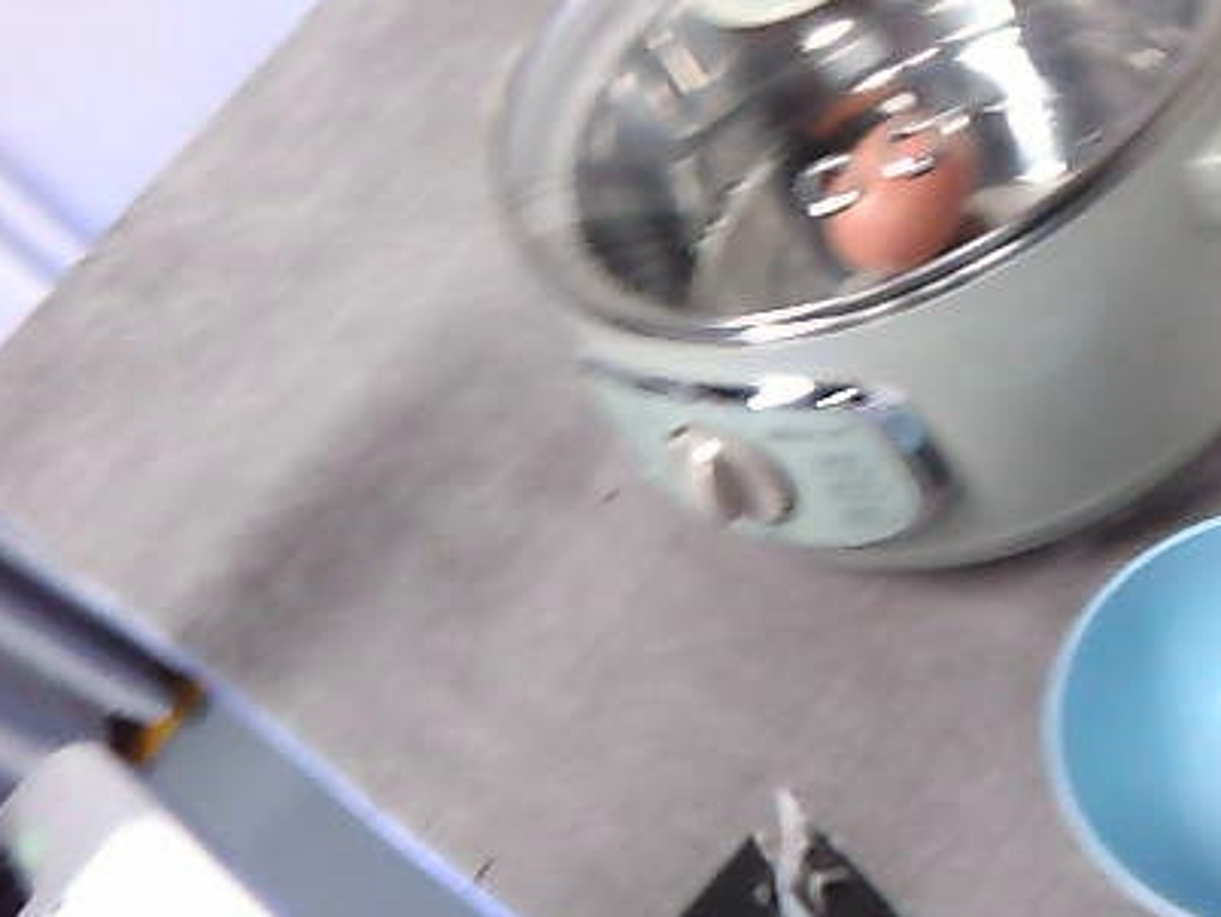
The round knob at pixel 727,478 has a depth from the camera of 39.7 cm.
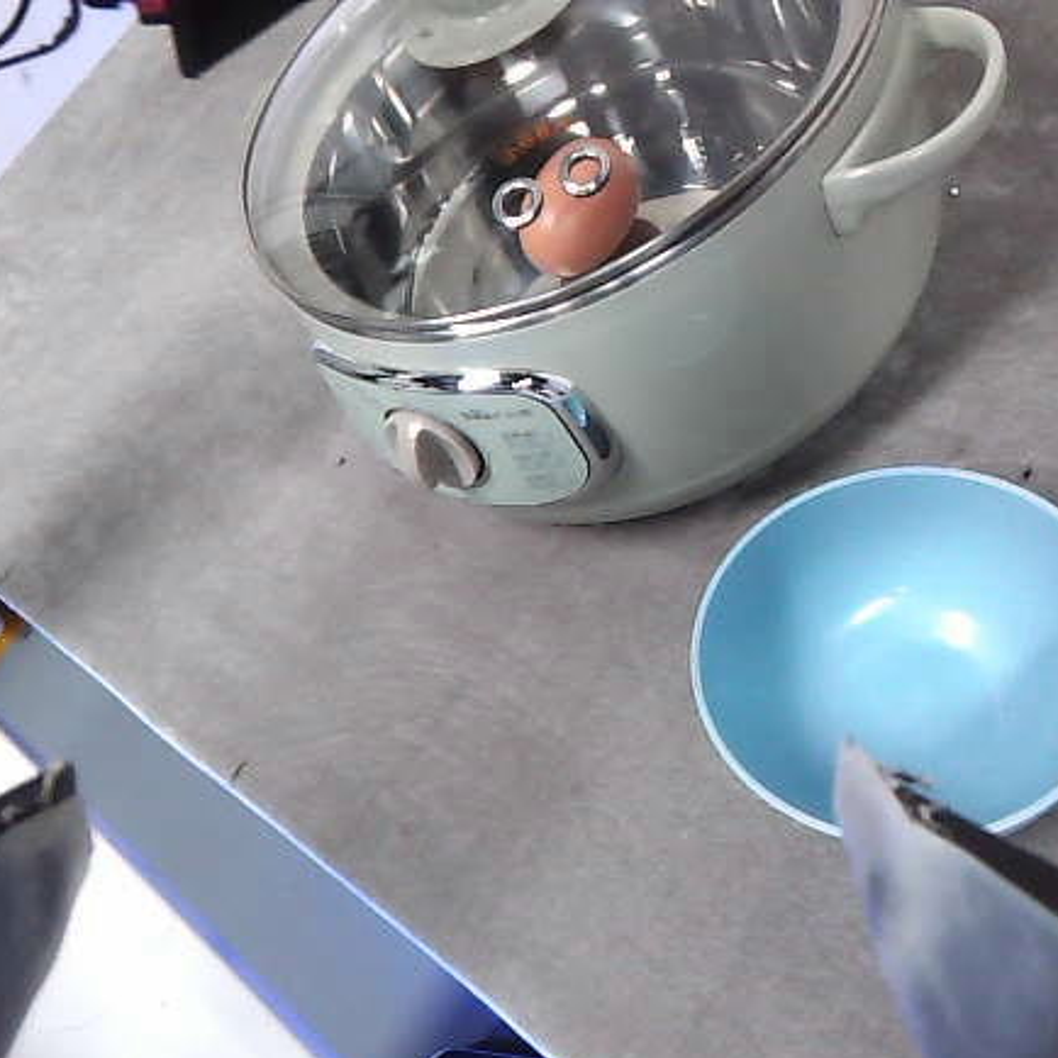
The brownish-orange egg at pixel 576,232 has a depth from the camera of 42.4 cm.
